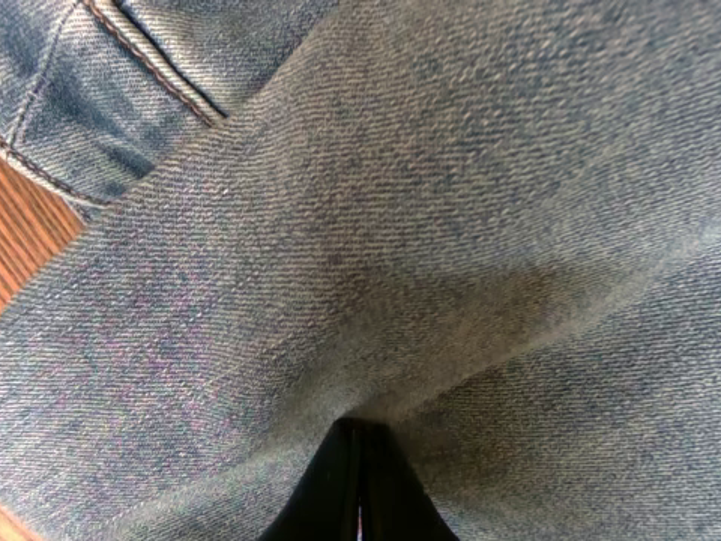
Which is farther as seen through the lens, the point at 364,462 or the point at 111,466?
the point at 111,466

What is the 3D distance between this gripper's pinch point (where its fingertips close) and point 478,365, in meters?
0.031

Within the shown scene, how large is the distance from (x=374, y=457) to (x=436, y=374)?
0.035 meters

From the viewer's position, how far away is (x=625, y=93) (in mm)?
83

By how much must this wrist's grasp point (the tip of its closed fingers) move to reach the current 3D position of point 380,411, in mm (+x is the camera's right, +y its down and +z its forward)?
(5, -2, 17)

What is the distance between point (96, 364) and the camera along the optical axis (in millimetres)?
110

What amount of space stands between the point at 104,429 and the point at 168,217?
55mm

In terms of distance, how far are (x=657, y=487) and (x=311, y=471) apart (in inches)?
3.15

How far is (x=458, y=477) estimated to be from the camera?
111 millimetres

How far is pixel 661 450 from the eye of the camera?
0.332 ft

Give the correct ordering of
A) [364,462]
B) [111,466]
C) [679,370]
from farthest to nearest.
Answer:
[111,466] > [679,370] > [364,462]

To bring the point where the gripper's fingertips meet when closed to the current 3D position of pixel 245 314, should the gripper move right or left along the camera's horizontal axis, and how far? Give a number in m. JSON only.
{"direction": "left", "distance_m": 0.024}

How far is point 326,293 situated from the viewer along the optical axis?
0.099m

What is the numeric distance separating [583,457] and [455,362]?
35mm

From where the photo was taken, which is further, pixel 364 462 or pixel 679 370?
pixel 679 370

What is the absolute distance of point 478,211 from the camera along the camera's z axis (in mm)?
91

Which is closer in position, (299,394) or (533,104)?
(533,104)

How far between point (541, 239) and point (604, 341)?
0.090 ft

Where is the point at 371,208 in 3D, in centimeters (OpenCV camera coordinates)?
(0.2, -1.2, 9.3)

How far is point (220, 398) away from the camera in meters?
0.109

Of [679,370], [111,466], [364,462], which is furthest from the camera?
[111,466]

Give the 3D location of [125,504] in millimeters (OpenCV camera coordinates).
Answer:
(-59, 59, 122)

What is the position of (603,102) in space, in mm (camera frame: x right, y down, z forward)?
(42, -29, 84)

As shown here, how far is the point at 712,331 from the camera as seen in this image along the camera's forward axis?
0.095 meters

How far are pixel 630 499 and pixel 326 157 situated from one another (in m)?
0.098

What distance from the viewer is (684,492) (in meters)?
0.103

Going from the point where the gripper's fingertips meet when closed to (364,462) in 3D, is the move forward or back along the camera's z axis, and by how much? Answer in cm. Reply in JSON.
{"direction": "back", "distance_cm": 1.8}
